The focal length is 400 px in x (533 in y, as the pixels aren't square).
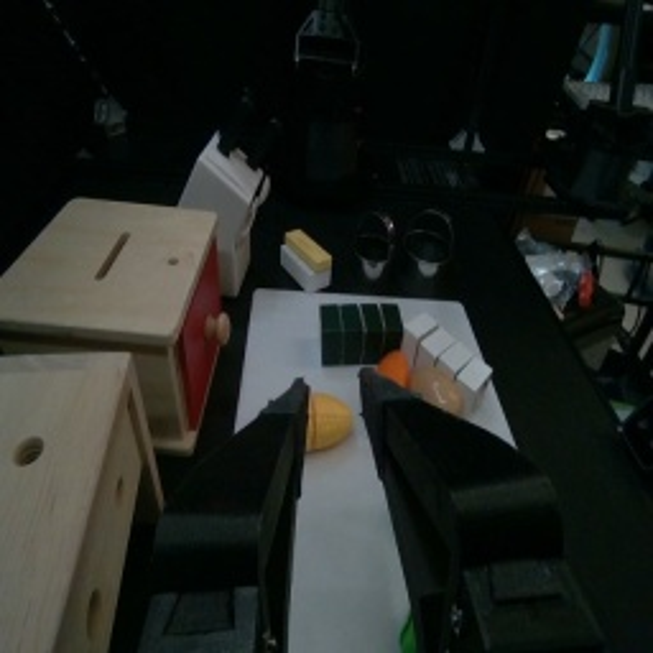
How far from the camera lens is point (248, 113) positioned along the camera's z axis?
0.444 m

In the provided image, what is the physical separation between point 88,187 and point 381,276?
49.8 cm

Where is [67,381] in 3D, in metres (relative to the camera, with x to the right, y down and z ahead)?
(-0.152, 0.023, 0.233)

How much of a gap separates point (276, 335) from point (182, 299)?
0.475ft

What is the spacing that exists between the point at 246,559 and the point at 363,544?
0.262m

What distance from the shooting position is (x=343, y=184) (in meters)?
0.637

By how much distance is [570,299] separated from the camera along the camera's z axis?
733 millimetres

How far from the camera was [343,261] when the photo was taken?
1.819 ft

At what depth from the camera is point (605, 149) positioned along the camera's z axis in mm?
588

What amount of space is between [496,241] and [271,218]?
13.40 inches

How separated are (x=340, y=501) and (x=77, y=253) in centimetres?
28.1

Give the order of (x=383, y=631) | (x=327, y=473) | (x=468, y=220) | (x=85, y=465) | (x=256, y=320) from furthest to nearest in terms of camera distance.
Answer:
(x=468, y=220) → (x=256, y=320) → (x=327, y=473) → (x=383, y=631) → (x=85, y=465)

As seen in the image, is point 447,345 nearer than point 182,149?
Yes

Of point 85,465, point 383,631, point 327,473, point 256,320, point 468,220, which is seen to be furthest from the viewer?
point 468,220

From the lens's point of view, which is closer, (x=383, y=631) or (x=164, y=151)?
(x=383, y=631)

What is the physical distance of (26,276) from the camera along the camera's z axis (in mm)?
325

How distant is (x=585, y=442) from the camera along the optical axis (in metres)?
0.378

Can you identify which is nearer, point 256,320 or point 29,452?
point 29,452

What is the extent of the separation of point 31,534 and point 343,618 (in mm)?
192

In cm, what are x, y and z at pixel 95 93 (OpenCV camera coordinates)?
(-43.6, -33.5, 74.7)

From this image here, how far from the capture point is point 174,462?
1.161 feet

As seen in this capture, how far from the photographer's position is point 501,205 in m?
0.655

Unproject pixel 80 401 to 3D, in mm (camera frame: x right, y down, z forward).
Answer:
(-140, 31, 225)
